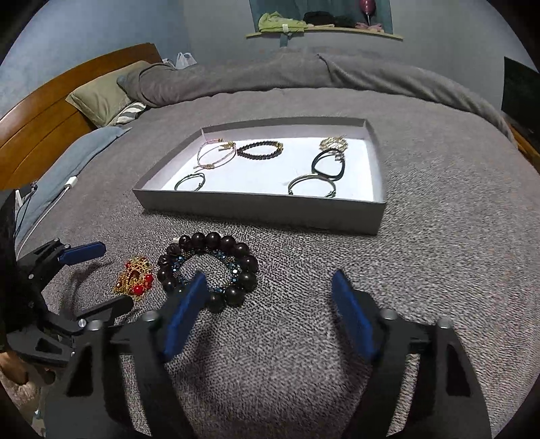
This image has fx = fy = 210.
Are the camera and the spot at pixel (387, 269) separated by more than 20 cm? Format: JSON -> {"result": false}
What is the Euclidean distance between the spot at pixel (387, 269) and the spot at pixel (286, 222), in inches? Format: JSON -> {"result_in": 3.7}
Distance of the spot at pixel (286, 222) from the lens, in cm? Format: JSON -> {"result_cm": 18.2}
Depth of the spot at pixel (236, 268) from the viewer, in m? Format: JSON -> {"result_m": 0.163}
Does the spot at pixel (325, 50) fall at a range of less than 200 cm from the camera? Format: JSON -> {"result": true}
